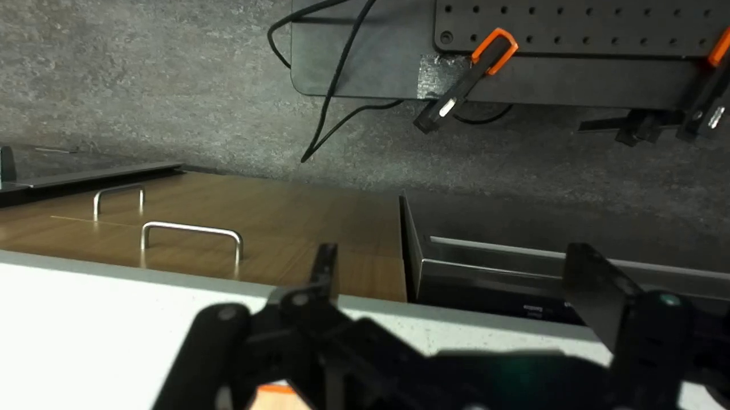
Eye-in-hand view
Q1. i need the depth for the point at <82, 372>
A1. about 13.6 inches

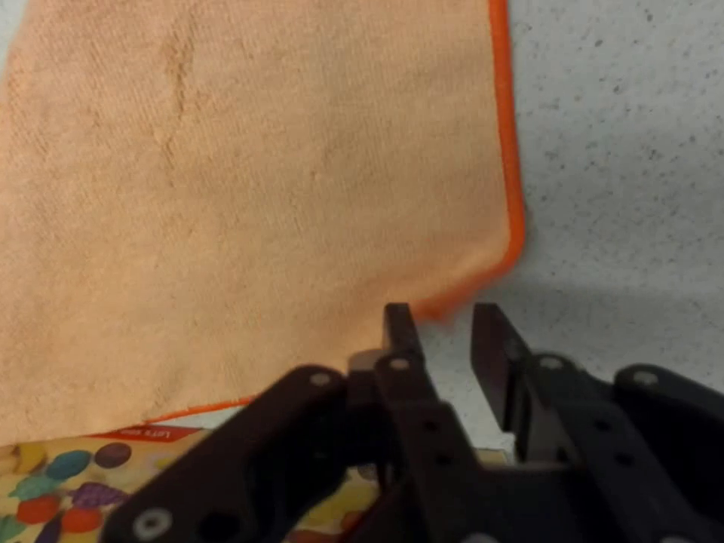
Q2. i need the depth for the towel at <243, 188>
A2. about 8.4 inches

